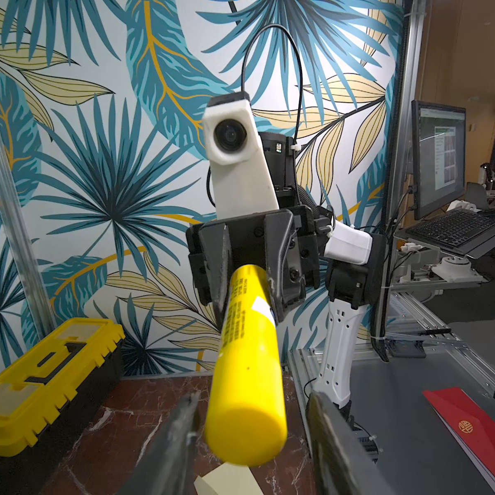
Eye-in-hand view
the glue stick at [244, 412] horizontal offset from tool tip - 0.2cm left
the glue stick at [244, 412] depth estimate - 7.9cm
